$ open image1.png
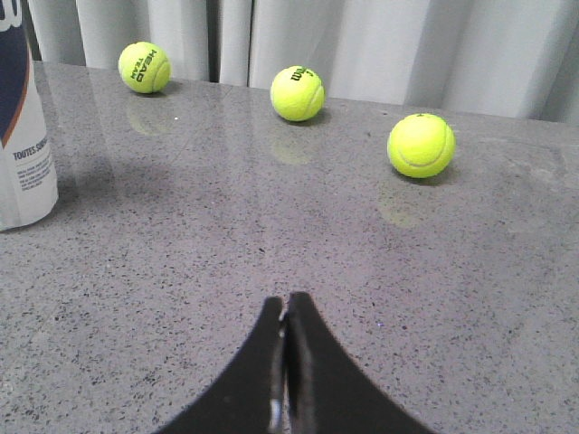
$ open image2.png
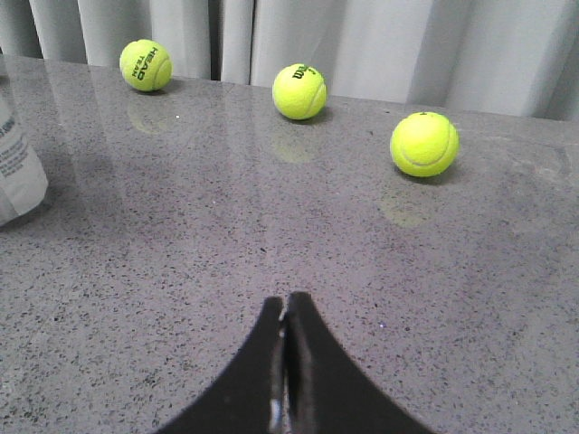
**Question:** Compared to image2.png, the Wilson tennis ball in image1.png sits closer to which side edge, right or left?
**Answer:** Right

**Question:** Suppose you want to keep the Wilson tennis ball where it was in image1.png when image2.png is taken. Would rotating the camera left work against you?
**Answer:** No

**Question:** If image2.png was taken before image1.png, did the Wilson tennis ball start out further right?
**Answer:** No

